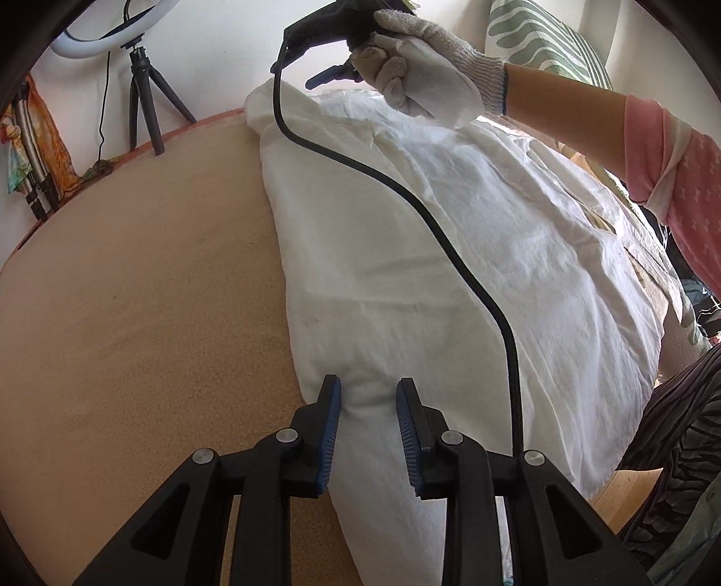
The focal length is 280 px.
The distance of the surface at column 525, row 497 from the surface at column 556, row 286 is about 0.163 meters.
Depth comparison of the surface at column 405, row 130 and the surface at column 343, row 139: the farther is the surface at column 405, row 130.
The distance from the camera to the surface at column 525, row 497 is 0.052 meters.
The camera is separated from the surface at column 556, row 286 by 0.165 meters.
